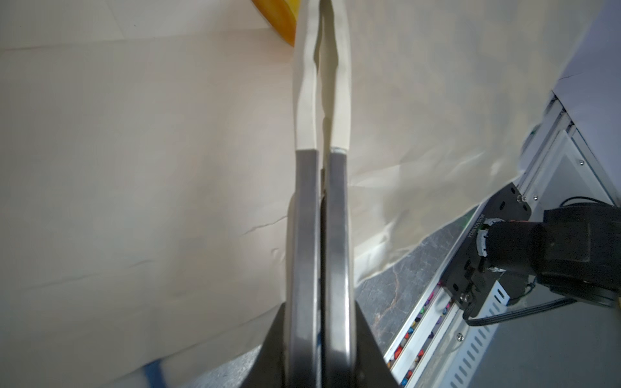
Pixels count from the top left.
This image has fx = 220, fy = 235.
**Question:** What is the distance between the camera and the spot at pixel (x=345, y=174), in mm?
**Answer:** Approximately 79 millimeters

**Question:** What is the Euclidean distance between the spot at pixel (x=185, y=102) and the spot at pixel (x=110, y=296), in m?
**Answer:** Approximately 0.179 meters

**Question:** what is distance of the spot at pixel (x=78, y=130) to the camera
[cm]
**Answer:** Approximately 19.3 centimeters

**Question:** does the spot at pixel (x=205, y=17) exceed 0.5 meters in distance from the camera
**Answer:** No

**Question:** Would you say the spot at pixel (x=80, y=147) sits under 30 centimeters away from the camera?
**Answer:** Yes

